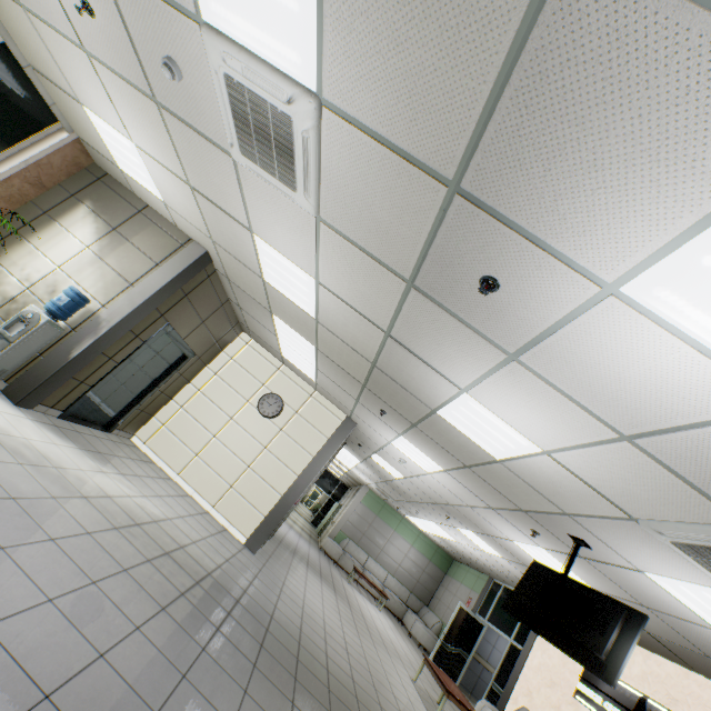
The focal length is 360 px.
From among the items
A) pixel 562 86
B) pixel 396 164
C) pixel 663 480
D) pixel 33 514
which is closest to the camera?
pixel 562 86

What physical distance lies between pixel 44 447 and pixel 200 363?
12.5 feet

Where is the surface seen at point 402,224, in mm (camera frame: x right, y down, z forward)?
(332, -918, 2500)

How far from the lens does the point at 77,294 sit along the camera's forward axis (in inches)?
191

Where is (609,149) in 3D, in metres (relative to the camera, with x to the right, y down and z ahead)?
(1.03, -0.83, 1.44)

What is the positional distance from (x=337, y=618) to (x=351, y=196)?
8279 mm

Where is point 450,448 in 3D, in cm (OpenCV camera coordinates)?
(141, 138, 529)

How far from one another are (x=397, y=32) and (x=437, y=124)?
1.38ft

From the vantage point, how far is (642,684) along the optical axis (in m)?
6.28

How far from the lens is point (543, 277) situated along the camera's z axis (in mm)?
2078

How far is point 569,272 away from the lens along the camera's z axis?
1952 mm

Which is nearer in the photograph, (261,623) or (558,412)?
(558,412)

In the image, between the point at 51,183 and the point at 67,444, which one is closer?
the point at 67,444

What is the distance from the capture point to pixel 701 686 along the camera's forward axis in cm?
558

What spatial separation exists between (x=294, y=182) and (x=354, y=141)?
78 cm

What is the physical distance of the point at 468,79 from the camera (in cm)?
158

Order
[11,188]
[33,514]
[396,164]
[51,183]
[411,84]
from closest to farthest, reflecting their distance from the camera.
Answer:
[411,84], [396,164], [33,514], [11,188], [51,183]

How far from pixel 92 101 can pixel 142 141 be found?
0.84 meters

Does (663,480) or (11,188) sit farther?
(11,188)

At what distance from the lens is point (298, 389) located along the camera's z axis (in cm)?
825

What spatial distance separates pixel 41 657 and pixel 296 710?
2.50 metres

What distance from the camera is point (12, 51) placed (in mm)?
4543

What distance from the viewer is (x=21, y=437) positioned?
3.98 metres
